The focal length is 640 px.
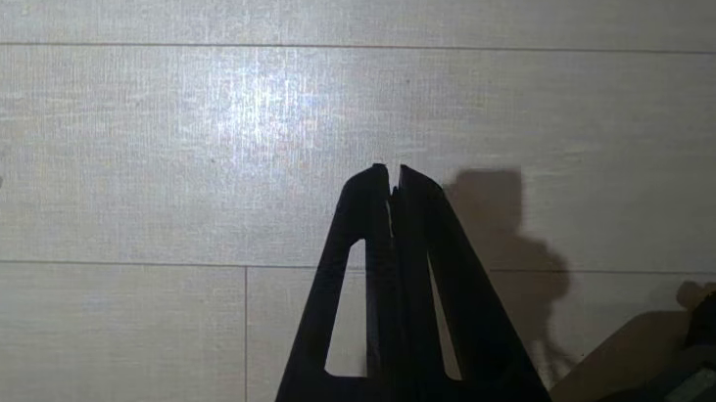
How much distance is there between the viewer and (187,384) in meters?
0.58

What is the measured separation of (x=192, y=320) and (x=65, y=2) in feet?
0.99

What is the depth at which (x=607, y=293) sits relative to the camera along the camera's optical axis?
0.58 meters

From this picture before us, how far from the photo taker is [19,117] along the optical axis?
21.88 inches

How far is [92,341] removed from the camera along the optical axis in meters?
0.57

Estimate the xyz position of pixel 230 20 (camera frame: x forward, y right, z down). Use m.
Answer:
(0.552, -0.111, -0.158)

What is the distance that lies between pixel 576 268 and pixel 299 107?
287mm

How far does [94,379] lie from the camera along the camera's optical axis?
576 millimetres

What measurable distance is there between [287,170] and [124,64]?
0.17m

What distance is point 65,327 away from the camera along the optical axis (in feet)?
1.88

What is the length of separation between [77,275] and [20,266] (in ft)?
0.18

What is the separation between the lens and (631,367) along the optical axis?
58.6 cm

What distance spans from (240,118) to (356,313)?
0.663 ft

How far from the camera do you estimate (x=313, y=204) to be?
0.57 metres

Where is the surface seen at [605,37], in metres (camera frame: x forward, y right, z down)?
(0.560, 0.214, -0.142)

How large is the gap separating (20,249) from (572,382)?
1.703ft

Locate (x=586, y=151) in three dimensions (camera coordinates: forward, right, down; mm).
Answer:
(569, 200, -44)

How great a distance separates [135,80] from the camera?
0.56 m
